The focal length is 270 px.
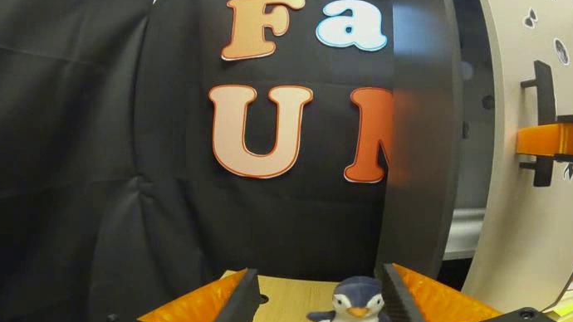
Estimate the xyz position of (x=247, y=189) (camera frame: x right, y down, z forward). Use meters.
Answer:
(-0.118, 0.096, 0.775)

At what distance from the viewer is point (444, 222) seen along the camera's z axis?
0.293 metres

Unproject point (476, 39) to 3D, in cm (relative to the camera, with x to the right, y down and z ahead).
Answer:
(48.7, -36.0, 49.1)

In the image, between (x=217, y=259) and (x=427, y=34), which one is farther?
(x=217, y=259)

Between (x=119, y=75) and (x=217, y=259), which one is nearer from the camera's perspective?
(x=119, y=75)

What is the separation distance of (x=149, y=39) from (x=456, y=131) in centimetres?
96.3

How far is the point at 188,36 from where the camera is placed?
78.2 centimetres

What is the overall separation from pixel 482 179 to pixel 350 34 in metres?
0.614

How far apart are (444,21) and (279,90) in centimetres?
50.7

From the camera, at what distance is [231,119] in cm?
76.0

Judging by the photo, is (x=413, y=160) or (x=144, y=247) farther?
(x=144, y=247)

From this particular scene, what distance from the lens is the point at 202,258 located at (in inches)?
34.31

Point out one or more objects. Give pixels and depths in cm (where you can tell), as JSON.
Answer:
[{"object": "pale shelf", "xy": [466, 232]}, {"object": "cabinet", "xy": [422, 123], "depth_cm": 40.8}, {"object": "pale door", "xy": [527, 223]}]

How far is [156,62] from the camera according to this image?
0.767m

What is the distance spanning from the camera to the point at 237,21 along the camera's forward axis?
755 millimetres

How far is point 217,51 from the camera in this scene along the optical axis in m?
0.765

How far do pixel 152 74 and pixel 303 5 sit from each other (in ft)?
1.861

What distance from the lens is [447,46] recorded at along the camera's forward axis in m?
0.288
